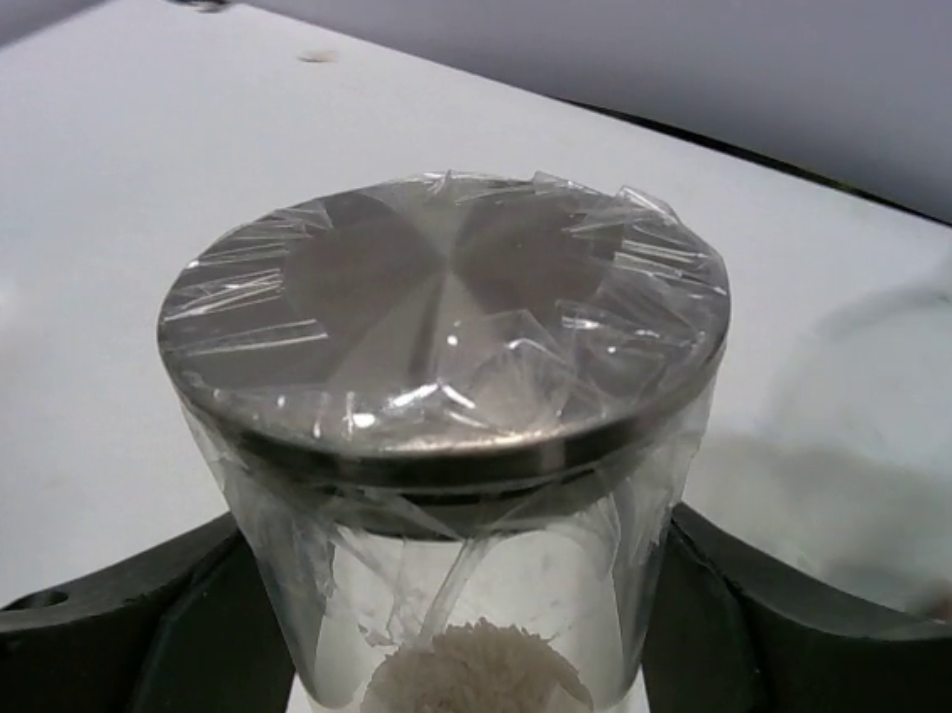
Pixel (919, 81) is 74 millimetres above the table.
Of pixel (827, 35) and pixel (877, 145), pixel (877, 145) is lower.
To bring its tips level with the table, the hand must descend 175 millimetres.
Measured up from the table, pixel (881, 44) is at 92 millimetres.
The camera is 305 millimetres above the table.
